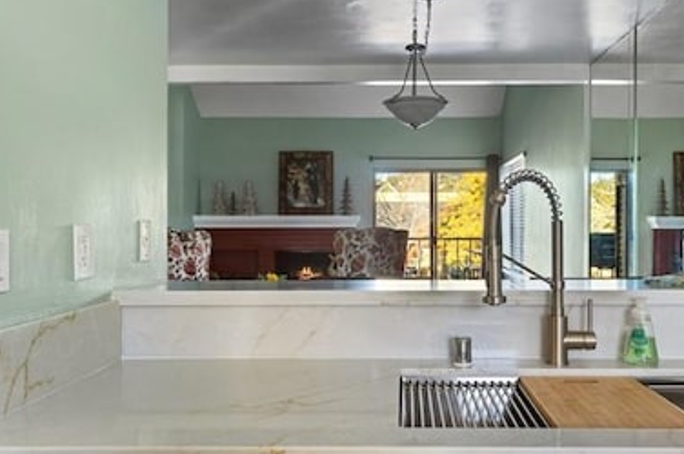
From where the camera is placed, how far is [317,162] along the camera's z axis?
26.3ft

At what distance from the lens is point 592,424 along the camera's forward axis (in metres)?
1.14

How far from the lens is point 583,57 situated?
4.92m

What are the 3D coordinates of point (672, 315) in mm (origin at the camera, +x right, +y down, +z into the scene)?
(759, 203, 1555)

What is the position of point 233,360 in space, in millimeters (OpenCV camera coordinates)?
(-242, 302, 1627)

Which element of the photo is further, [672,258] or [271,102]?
[271,102]

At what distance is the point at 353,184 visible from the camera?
317 inches

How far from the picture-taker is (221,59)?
522cm

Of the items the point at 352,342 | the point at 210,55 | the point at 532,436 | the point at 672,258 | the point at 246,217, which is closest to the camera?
the point at 532,436

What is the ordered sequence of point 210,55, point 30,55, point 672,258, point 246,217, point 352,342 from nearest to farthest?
point 30,55 → point 352,342 → point 672,258 → point 210,55 → point 246,217

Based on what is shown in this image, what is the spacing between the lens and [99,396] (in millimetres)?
1339

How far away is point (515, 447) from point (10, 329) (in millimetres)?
849

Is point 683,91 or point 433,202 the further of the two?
point 433,202

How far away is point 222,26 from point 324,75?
1.28m

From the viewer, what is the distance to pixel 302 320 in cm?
163

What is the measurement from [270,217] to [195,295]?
6.27 metres

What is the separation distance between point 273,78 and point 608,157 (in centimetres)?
256

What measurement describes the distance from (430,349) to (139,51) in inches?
40.3

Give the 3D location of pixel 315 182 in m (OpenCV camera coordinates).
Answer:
(-0.29, -0.51, 8.02)

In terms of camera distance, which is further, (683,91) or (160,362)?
(683,91)

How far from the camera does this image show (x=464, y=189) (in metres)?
8.17

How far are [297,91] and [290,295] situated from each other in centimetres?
642

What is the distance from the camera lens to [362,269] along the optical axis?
199 inches
